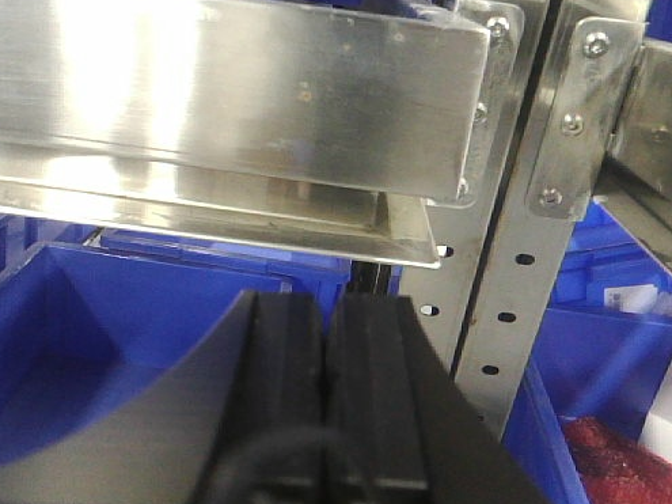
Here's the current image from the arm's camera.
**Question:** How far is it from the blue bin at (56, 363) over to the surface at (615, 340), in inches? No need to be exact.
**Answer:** 30 in

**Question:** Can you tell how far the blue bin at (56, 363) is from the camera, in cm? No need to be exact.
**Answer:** 93 cm

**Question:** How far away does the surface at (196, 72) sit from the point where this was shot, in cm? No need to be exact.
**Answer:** 25 cm

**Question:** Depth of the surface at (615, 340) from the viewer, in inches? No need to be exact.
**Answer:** 38 in

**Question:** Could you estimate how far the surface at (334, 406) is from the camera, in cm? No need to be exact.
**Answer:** 9 cm

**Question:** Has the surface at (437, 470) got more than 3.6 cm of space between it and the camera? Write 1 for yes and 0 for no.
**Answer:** 1

